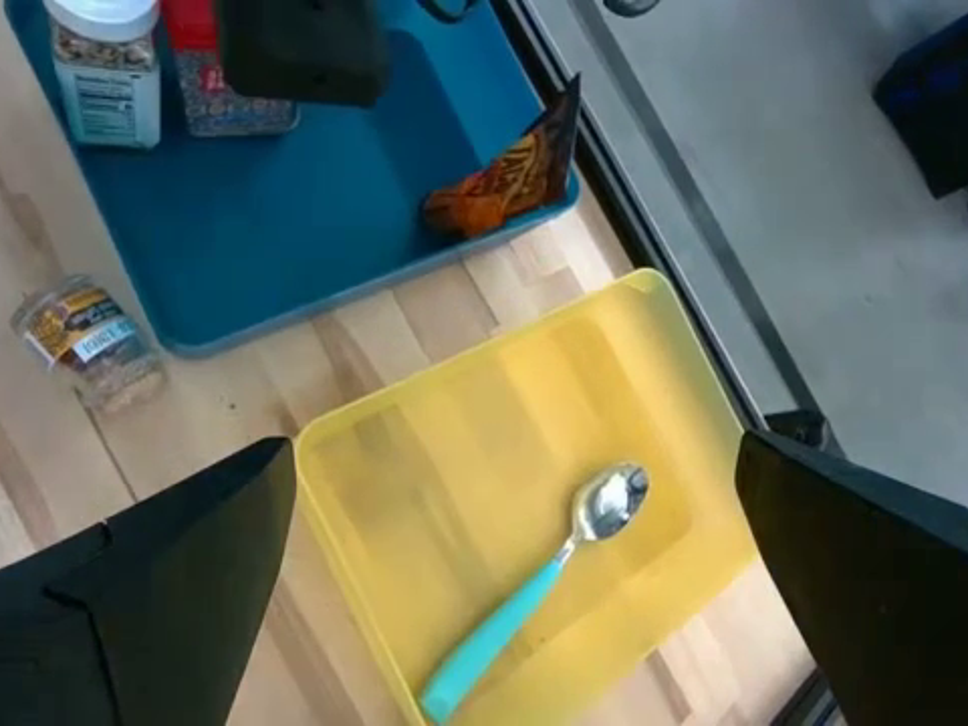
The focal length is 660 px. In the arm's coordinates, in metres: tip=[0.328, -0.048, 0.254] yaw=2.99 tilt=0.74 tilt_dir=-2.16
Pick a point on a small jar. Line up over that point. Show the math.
Small jar: at (73, 323)
Where the gripper would land: (308, 531)
Gap right in the picture ≈ -0.116 m
Gap up in the picture ≈ 0.085 m
Picture right, in the arm's axes = (cos(yaw), sin(yaw)) = (cos(2.99), sin(2.99)) = (-0.989, 0.151)
Picture up, in the arm's axes = (-sin(yaw), cos(yaw)) = (-0.151, -0.989)
Move = gap right × picture right + gap up × picture up = -0.116 × (-0.989, 0.151) + 0.085 × (-0.151, -0.989) = (0.102, -0.102) m
Target = tip + move = (0.328, -0.048) + (0.102, -0.102) = (0.430, -0.150) m
Distance to move = √(0.102² + (-0.102)²) = 0.144 m
Lined up to begin with (within 0.02 m)? 0.144 ≥ 0.02, so no
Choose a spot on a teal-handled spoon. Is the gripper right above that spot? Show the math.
Teal-handled spoon: at (610, 495)
Where the gripper would land: (308, 531)
Gap right in the picture ≈ 0.183 m
Gap up in the picture ≈ 0.025 m
Picture right, in the arm's axes = (cos(yaw), sin(yaw)) = (cos(2.99), sin(2.99)) = (-0.989, 0.151)
Picture up, in the arm's axes = (-sin(yaw), cos(yaw)) = (-0.151, -0.989)
Move = gap right × picture right + gap up × picture up = 0.183 × (-0.989, 0.151) + 0.025 × (-0.151, -0.989) = (-0.185, 0.003) m
Target = tip + move = (0.328, -0.048) + (-0.185, 0.003) = (0.143, -0.045) m
Distance to move = √((-0.185)² + 0.003²) = 0.185 m
Lined up (within 0.02 m)? 0.185 ≥ 0.02, so no
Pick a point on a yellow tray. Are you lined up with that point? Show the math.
Yellow tray: at (444, 464)
Where the gripper would land: (308, 531)
Gap right in the picture ≈ 0.077 m
Gap up in the picture ≈ 0.040 m
Picture right, in the arm's axes = (cos(yaw), sin(yaw)) = (cos(2.99), sin(2.99)) = (-0.989, 0.151)
Picture up, in the arm's axes = (-sin(yaw), cos(yaw)) = (-0.151, -0.989)
Move = gap right × picture right + gap up × picture up = 0.077 × (-0.989, 0.151) + 0.040 × (-0.151, -0.989) = (-0.082, -0.028) m
Target = tip + move = (0.328, -0.048) + (-0.082, -0.028) = (0.246, -0.076) m
Distance to move = √((-0.082)² + (-0.028)²) = 0.087 m
Lined up (within 0.02 m)? 0.087 ≥ 0.02, so no
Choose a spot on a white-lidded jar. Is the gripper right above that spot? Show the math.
White-lidded jar: at (103, 43)
Where the gripper would land: (308, 531)
Gap right in the picture ≈ -0.114 m
Gap up in the picture ≈ 0.195 m
Picture right, in the arm's axes = (cos(yaw), sin(yaw)) = (cos(2.99), sin(2.99)) = (-0.989, 0.151)
Picture up, in the arm's axes = (-sin(yaw), cos(yaw)) = (-0.151, -0.989)
Move = gap right × picture right + gap up × picture up = -0.114 × (-0.989, 0.151) + 0.195 × (-0.151, -0.989) = (0.083, -0.210) m
Target = tip + move = (0.328, -0.048) + (0.083, -0.210) = (0.411, -0.258) m
Distance to move = √(0.083² + (-0.210)²) = 0.226 m
Lined up (within 0.02 m)? 0.226 ≥ 0.02, so no
